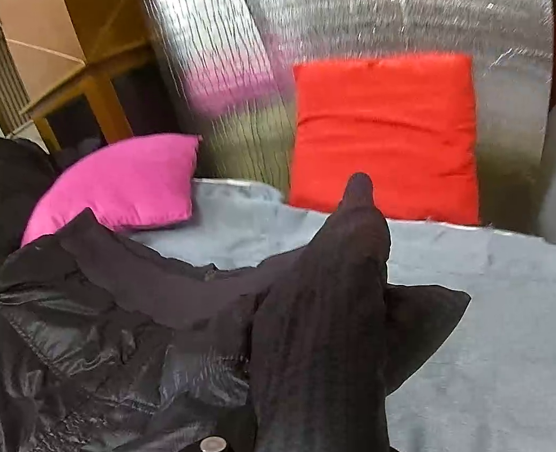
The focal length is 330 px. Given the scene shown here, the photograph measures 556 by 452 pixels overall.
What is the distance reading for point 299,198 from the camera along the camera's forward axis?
0.685m

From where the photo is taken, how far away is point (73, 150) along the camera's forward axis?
0.854m

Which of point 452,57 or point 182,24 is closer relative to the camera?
point 452,57

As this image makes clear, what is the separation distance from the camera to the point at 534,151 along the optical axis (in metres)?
0.599

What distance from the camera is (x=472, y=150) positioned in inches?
22.69

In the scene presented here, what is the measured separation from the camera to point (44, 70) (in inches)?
29.07

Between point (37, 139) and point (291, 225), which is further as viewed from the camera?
point (37, 139)

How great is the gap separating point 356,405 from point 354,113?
0.679 metres

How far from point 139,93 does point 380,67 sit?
0.665m

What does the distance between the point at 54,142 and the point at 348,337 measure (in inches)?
47.75

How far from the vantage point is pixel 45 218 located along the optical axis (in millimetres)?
527

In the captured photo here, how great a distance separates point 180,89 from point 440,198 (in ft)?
2.534

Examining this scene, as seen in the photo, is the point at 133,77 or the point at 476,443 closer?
the point at 476,443

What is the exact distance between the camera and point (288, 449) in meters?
0.062

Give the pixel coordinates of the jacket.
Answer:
(90,371)

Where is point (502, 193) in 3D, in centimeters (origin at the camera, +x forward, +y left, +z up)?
(72.0, -58.1, 11.5)

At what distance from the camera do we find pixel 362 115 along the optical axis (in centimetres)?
65.8

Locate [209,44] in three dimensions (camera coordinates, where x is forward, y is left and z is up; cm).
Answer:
(79.0, 18.3, 50.7)
